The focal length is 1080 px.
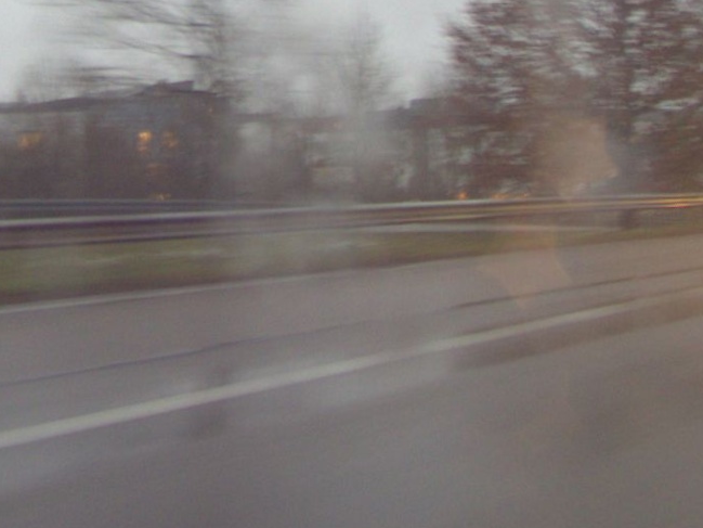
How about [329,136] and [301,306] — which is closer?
[301,306]

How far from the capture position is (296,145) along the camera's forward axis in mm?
52088

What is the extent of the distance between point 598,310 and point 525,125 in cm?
2566

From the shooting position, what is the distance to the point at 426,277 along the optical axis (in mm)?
13386

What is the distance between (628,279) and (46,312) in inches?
287

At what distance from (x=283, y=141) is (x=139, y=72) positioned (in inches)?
1322

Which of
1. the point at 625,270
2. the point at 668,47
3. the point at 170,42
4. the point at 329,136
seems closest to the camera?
the point at 625,270

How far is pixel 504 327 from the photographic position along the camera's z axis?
9.65 m

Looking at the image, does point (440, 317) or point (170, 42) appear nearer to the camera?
point (440, 317)

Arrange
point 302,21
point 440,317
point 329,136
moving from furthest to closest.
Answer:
point 329,136 → point 302,21 → point 440,317

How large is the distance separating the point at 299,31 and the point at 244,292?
30.1ft

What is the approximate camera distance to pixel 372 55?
51650 millimetres

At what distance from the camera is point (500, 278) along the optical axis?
13.5m

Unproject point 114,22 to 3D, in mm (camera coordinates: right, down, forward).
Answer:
(-3866, -3813, 17255)

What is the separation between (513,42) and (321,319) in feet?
96.2

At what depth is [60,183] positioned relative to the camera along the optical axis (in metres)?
37.8

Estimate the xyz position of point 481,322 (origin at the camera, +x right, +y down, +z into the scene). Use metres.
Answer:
(1.08, 0.47, 10.10)

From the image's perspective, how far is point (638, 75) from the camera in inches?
1314

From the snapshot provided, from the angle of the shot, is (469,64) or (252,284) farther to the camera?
(469,64)

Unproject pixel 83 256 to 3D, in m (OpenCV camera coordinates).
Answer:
(-5.10, -0.08, 20.31)

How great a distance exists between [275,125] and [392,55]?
20.6 feet

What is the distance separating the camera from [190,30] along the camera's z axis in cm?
1743

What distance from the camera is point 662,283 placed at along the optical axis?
13399 millimetres
